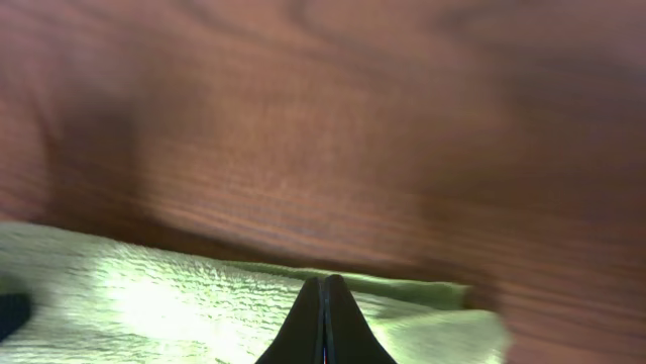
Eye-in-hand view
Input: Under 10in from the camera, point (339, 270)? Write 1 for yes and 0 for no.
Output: 1
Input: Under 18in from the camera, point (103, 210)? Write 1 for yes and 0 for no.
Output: 1
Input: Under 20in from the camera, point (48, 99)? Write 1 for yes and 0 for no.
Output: 1
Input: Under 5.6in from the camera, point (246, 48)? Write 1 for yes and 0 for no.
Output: 0
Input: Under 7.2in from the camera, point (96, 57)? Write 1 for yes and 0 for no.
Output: 0
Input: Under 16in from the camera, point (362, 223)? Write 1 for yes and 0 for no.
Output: 1
